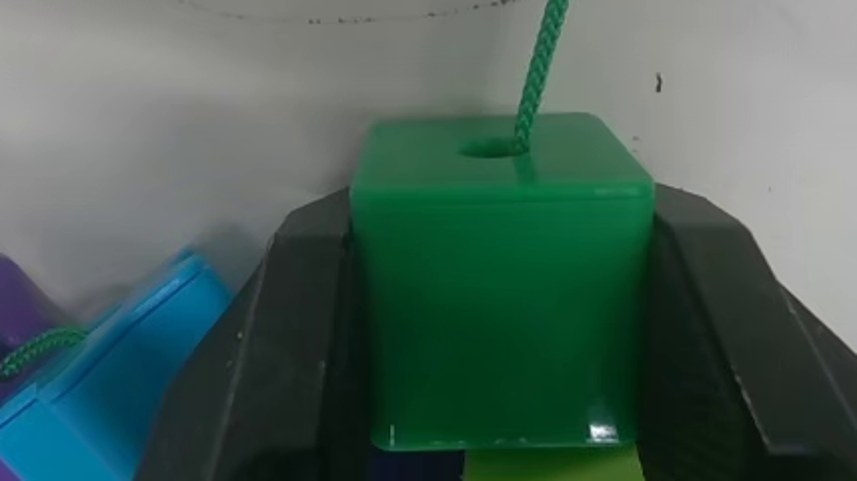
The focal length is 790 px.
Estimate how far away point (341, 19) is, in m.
0.096
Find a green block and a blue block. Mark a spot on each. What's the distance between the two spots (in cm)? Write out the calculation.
Green block: at (505, 261), depth ≈ 7.6 cm
Blue block: at (73, 431), depth ≈ 8.7 cm
Difference across the image ≈ 5.1 cm
Depth difference = 8.7 − 7.6 = 1.1 cm
Distance = √(difference across the image² + depth difference²) = √(5.1² + 1.1²) = 5.2 cm
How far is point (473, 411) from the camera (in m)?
0.081
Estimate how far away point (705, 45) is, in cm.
9.5
